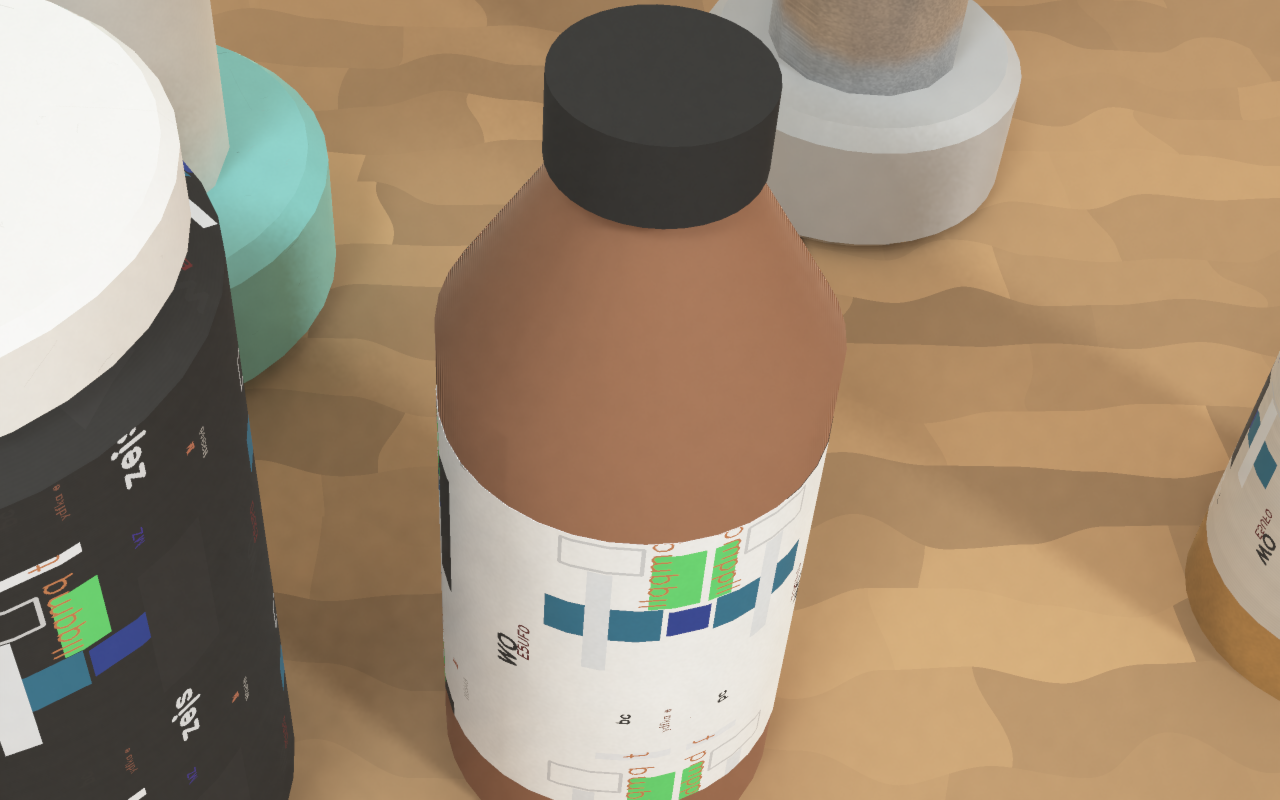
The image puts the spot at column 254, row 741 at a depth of 27 cm.
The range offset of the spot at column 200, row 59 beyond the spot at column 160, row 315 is 13 cm.
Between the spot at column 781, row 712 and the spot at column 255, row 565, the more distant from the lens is the spot at column 781, row 712.
